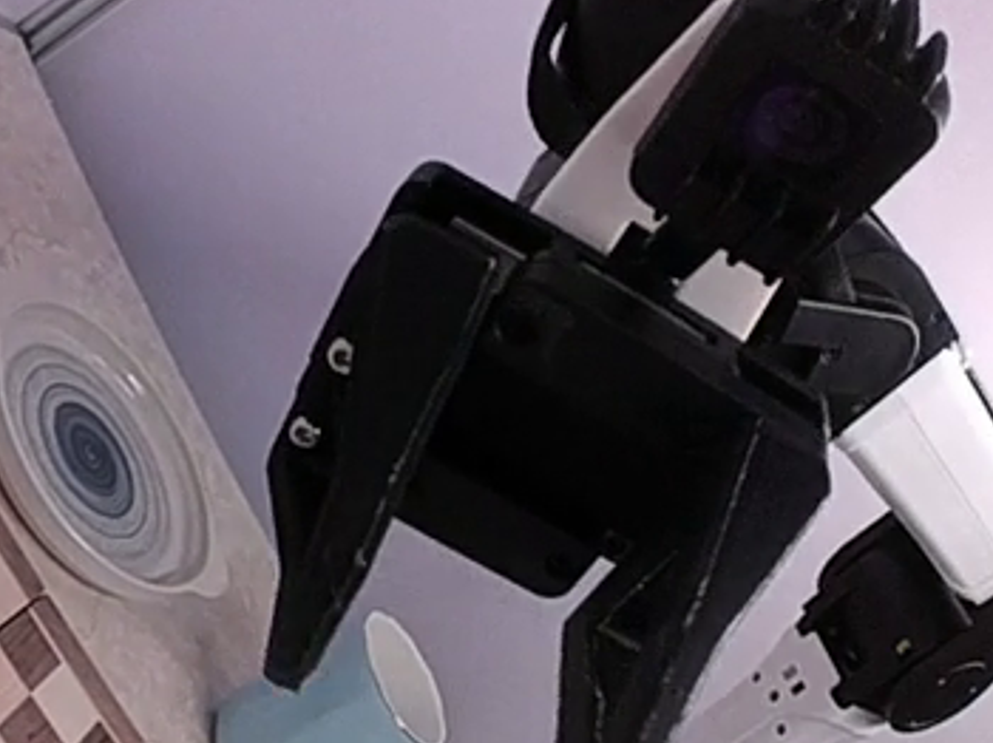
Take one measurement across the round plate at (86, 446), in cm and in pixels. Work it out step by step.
Physical size ~ 18.4 cm
Opposite edges: (0, 306), (171, 591)
Apparent size = sqrt((171 - 0)**2 + (591 - 306)**2) = 332 px
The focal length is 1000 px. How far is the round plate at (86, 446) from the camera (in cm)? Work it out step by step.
Distance = focal length * physical size / apparent size = 1000 * 18.4 / 332 = 55.4 cm
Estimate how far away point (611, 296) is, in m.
0.180
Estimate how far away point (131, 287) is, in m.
0.737
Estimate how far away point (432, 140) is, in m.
0.778
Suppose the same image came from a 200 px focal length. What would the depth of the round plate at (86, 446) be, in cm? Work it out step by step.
Distance = focal length * physical size / apparent size = 200 * 18.4 / 332 = 11.1 cm
